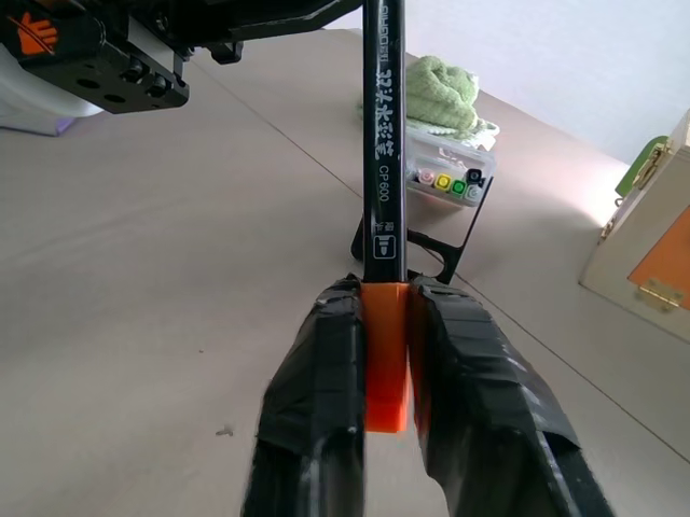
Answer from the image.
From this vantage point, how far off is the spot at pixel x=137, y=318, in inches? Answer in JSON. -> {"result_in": 10.2}
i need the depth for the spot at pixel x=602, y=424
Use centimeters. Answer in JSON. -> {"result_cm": 26.4}
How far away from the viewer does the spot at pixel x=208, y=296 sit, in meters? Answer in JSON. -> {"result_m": 0.283}
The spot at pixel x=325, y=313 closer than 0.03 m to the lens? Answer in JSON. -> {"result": false}
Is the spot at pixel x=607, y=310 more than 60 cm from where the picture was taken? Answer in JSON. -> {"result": false}
